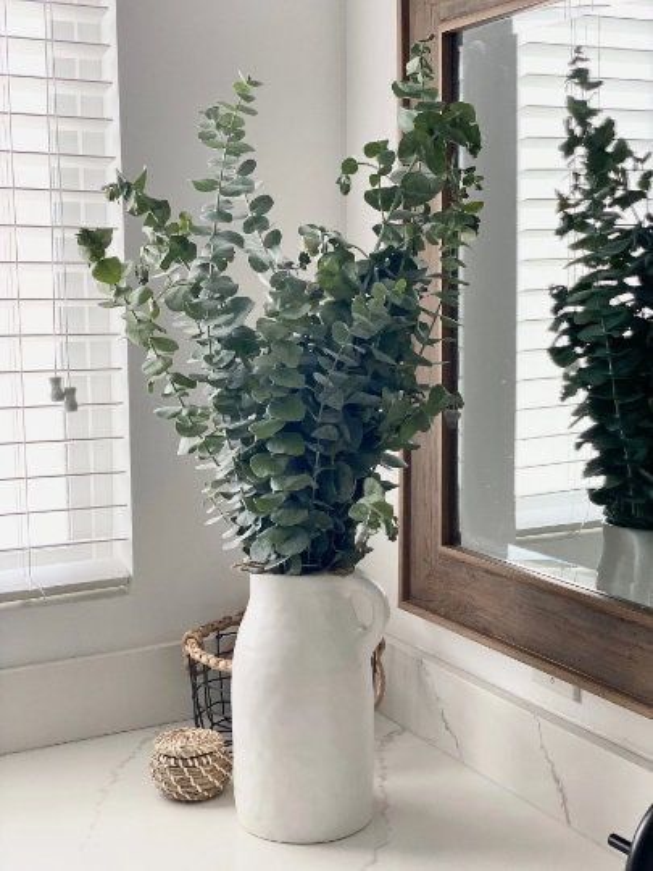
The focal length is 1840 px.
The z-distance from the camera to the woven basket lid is 2.1 m.
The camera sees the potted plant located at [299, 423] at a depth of 2.0 m.
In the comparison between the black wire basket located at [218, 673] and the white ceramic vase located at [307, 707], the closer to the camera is the white ceramic vase.
